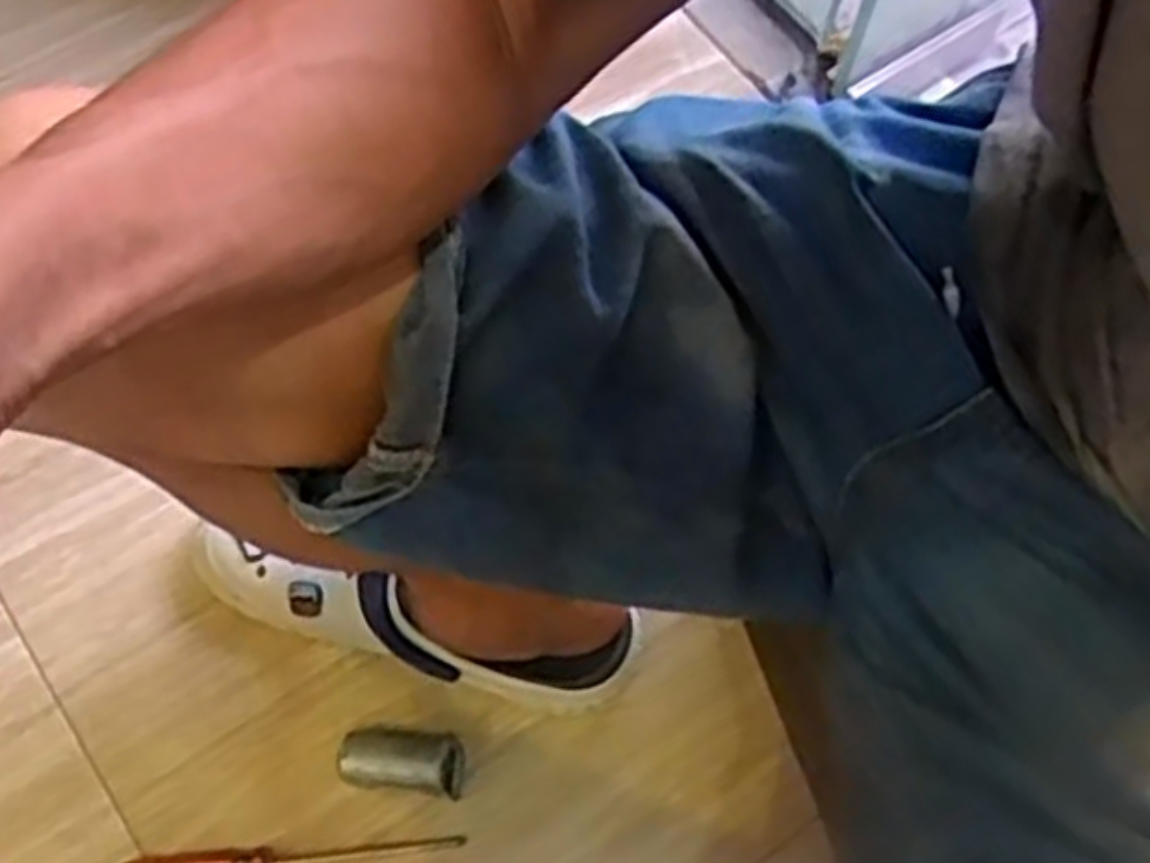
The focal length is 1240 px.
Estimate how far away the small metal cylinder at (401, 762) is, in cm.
75.1
